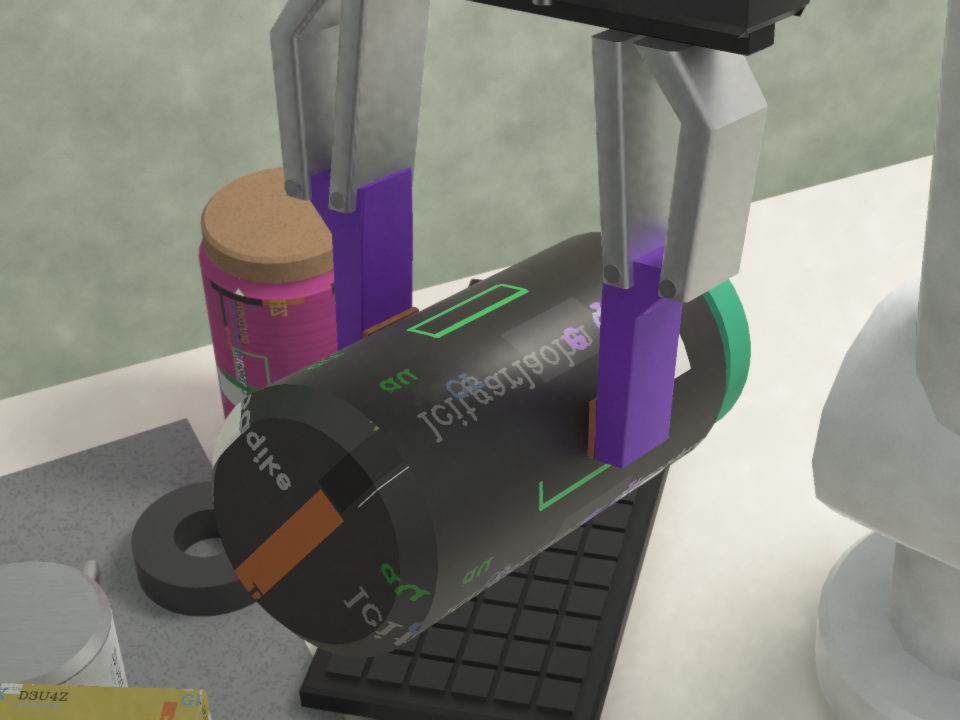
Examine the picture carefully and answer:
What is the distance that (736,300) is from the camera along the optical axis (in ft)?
1.946

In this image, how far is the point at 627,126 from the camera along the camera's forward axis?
0.494 meters

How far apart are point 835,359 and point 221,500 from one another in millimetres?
672

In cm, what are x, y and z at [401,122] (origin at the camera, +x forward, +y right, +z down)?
(55.4, -2.0, -6.0)

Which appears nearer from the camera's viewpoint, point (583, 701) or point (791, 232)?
point (583, 701)

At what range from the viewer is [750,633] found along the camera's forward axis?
99.6 centimetres

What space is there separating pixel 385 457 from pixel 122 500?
61.9 cm

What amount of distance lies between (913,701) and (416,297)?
39.6 centimetres

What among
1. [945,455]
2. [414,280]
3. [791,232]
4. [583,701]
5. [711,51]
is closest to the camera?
[711,51]

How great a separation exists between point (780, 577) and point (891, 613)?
8.6 cm

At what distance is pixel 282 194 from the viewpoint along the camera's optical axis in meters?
1.025

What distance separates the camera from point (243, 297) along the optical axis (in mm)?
1000

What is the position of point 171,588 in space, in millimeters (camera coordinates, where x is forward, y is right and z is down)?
(1011, -141, 105)

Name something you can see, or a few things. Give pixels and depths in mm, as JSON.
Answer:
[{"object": "jar", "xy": [446, 450], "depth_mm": 494}]

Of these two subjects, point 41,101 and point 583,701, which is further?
point 41,101

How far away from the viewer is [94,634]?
2.829 feet

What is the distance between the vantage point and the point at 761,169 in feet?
5.292

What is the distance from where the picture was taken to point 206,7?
1.372 meters
